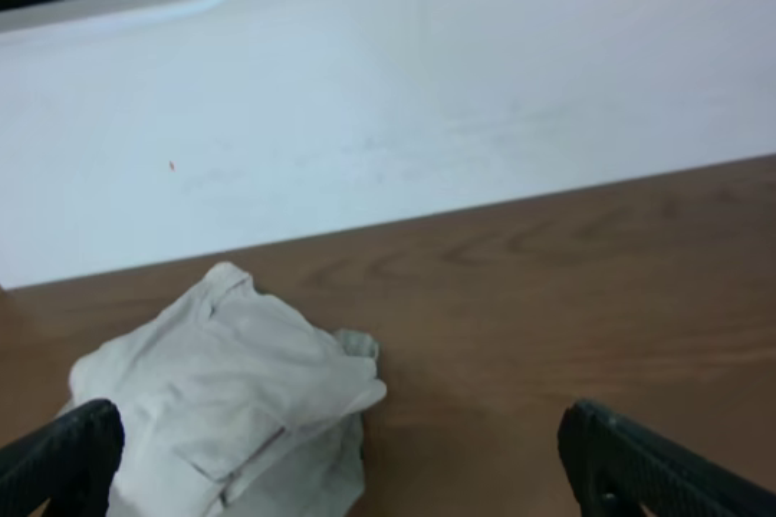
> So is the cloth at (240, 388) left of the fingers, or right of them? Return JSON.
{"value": "left"}
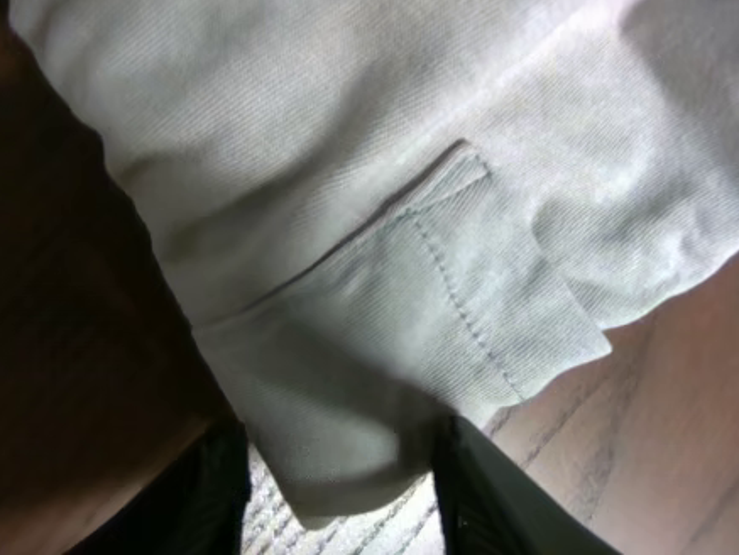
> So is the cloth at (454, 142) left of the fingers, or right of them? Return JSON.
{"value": "right"}
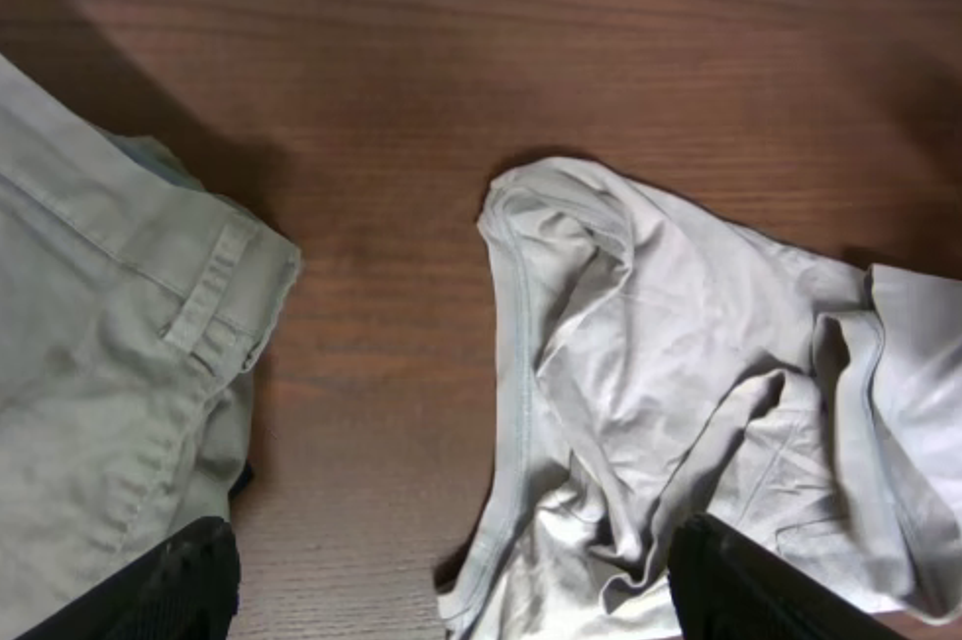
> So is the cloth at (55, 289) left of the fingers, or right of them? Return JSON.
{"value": "left"}
